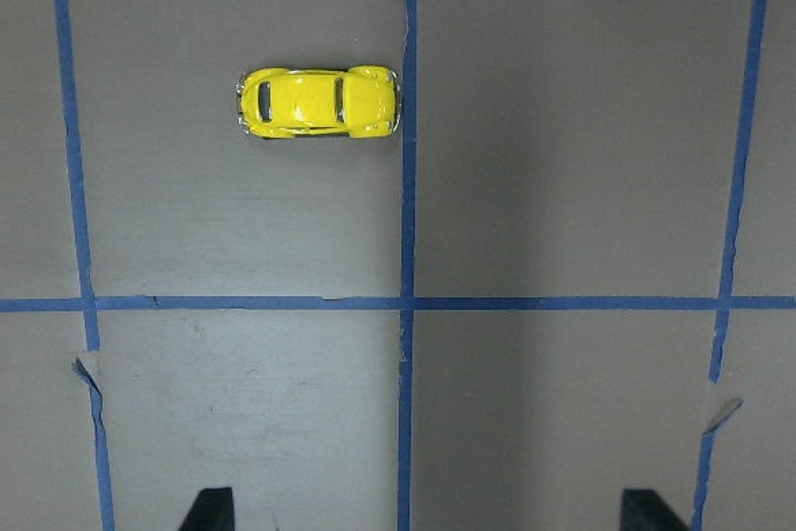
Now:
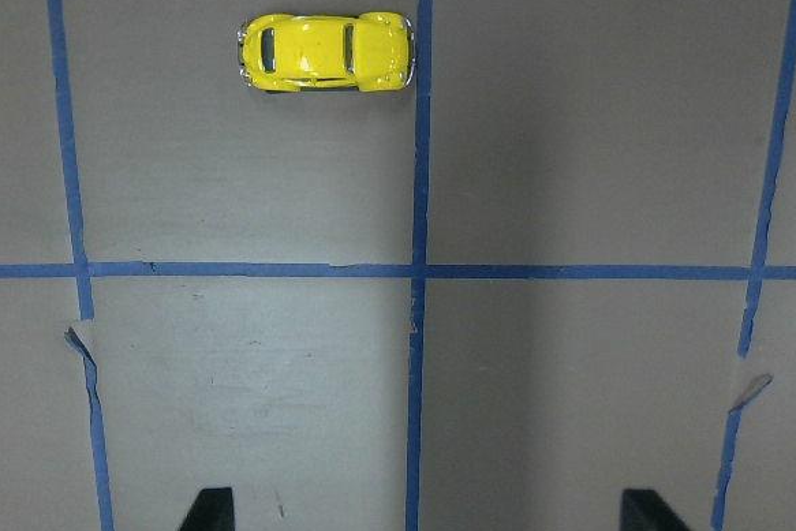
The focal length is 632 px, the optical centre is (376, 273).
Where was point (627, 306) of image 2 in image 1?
[603, 335]
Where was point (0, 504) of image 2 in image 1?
[8, 528]
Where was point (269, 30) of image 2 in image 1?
[265, 83]
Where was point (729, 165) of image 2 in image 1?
[696, 203]
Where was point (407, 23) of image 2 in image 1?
[393, 76]
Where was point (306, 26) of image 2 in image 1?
[300, 80]
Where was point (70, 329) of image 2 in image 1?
[77, 360]
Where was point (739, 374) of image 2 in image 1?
[711, 398]
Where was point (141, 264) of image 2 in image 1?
[145, 298]
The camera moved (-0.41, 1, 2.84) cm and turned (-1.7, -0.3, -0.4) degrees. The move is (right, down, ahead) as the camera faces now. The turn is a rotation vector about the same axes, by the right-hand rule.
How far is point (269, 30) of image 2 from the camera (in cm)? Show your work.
Same point in image 1: (265, 83)
Lens distortion: small
Corrected for the turn = (265, 83) rotated by (1.7, 0.3, 0.4) degrees = (269, 62)
Shift in y = 62 - 30 = 32 px
Pixels from centre = 62 - 273 = -211 px
Depth = (focal length × move down - pixels from centre × move ahead) / shift = (632 × 1 - (-211) × 2.84) / 32 = (632 - (-599.24)) / 32 = 1231.24 / 32 = 38.5 cm
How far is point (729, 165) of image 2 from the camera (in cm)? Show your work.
Same point in image 1: (696, 203)
Lens distortion: small
Corrected for the turn = (696, 203) rotated by (1.7, 0.3, 0.4) degrees = (702, 186)
Shift in x = 702 - 729 = -27 px
Pixels from centre = 702 - 376 = 326 px
Depth = (focal length × move right - pixels from centre × move ahead) / shift = (632 × (-0.41) - 326 × 2.84) / (-27) = (-259.12 - 925.84) / (-27) = -1184.96 / (-27) = 43.9 cm
